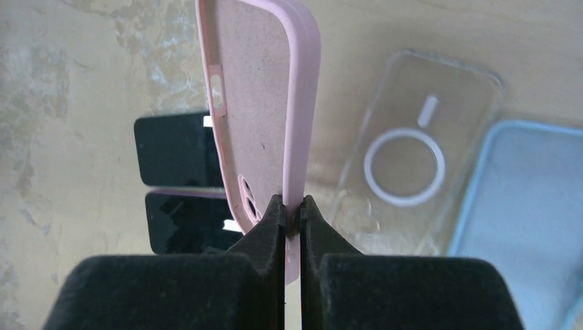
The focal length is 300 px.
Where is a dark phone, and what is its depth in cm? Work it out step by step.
Pixel: (174, 140)
Endpoints: (174, 115), (181, 186)
Apparent span = √((181 - 174)² + (186 - 115)²) = 71 px
Real span ≈ 6.7 cm
Distance = focal length × real span / apparent span = 300 × 6.7 / 71 = 28.3 cm
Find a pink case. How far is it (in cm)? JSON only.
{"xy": [260, 34], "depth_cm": 11.3}
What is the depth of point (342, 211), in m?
0.237
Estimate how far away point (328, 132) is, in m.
0.232
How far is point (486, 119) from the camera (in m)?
0.190
